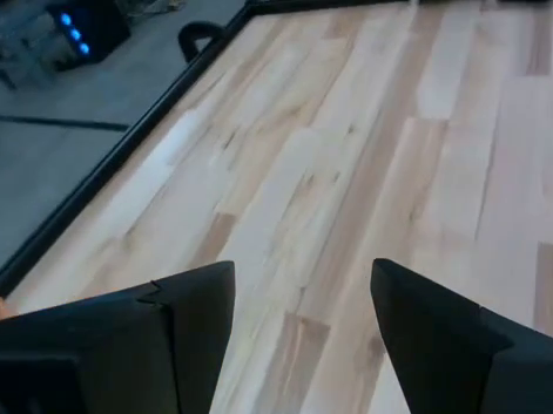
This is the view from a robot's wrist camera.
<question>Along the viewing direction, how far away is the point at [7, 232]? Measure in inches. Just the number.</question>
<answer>78.0</answer>
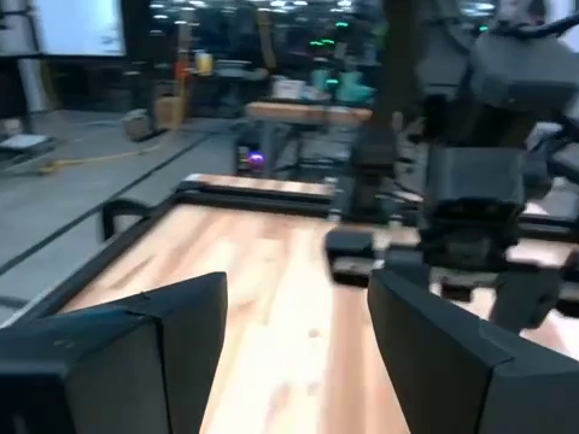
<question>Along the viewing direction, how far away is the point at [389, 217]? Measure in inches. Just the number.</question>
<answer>28.5</answer>
